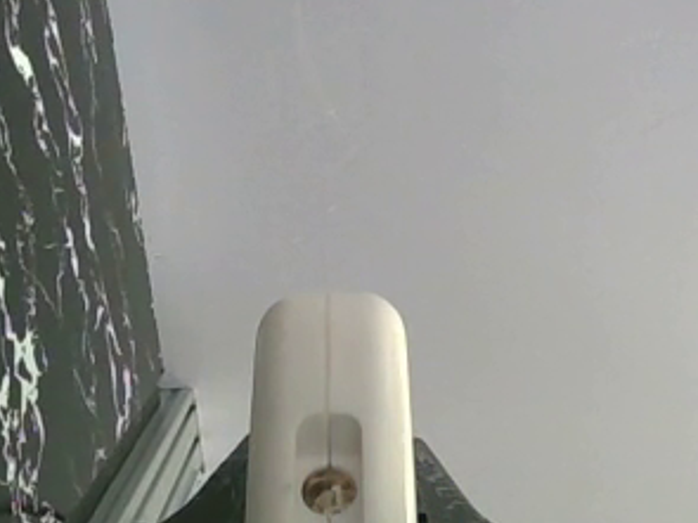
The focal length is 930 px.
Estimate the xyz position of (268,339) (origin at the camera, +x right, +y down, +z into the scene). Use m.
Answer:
(-0.008, 0.008, 0.097)

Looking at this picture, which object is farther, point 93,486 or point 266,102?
point 266,102

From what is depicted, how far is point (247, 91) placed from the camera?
28.76 inches

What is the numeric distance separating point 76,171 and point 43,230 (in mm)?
72

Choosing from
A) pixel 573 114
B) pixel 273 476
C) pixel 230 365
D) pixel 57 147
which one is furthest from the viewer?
pixel 230 365

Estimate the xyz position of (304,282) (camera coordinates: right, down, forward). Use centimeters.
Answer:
(-3.7, 1.9, 76.7)

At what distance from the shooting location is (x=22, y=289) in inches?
17.81

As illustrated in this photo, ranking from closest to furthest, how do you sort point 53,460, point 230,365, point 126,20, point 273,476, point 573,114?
point 273,476 < point 53,460 < point 126,20 < point 573,114 < point 230,365

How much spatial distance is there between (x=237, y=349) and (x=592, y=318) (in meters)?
0.30

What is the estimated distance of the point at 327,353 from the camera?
0.10 meters

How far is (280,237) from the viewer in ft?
2.49

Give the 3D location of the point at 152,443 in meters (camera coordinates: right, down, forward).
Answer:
(-0.147, 0.136, 0.679)

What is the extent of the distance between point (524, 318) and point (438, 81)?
0.672 feet

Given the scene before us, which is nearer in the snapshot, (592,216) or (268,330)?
(268,330)

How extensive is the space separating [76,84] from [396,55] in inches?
10.18

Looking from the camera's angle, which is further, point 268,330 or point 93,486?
point 93,486

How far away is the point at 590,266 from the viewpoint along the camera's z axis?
0.76 metres

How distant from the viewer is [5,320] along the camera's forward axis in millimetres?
430

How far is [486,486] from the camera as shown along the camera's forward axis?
80.7cm

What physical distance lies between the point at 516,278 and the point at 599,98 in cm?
15.4

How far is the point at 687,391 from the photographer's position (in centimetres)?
77.8

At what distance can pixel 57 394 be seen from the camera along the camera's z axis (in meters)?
0.48

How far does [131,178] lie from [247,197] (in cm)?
11.2
